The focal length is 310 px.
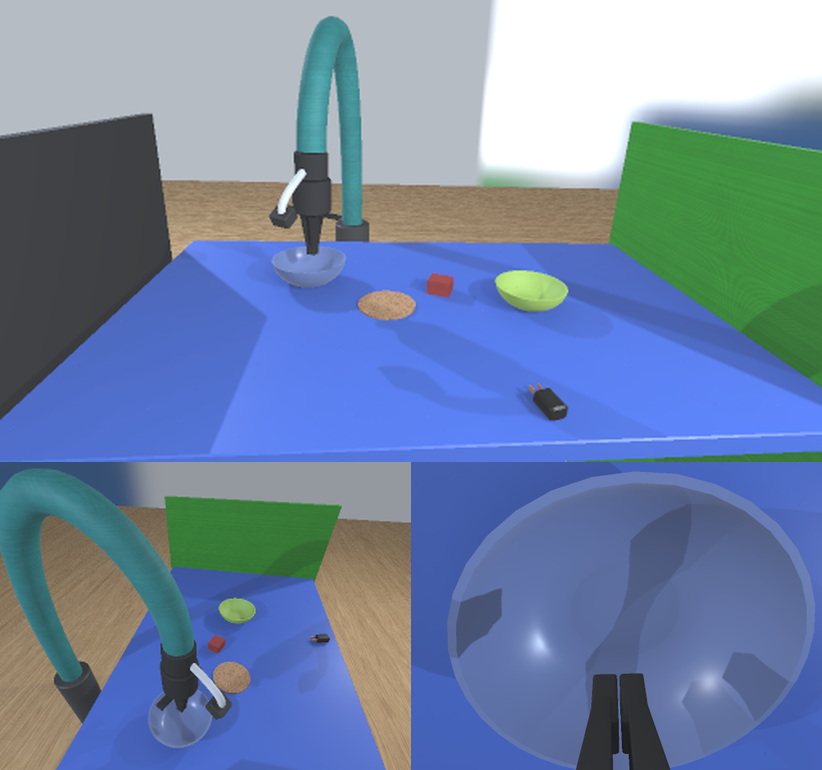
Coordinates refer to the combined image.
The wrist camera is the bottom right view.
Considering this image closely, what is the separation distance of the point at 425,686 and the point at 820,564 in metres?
0.23

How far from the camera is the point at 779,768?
9.66 inches

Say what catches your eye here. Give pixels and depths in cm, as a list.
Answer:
- bowl (632,608): 16.1 cm

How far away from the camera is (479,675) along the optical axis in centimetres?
13.3

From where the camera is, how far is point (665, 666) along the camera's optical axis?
0.18 meters

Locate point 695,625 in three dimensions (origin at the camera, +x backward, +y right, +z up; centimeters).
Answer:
(-16.7, 4.2, -0.5)

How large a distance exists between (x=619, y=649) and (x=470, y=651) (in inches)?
3.05

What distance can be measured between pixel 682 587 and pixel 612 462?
0.07 m

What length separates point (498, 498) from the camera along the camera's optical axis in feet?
0.44

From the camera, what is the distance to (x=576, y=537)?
13.4cm

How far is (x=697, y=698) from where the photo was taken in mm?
169

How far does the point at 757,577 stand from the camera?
5.17 inches

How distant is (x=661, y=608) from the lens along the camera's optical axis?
0.533 feet

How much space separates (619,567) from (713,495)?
2.50 inches

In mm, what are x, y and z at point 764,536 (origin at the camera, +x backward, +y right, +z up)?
(-107, 50, 27)

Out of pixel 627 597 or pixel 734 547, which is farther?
pixel 627 597
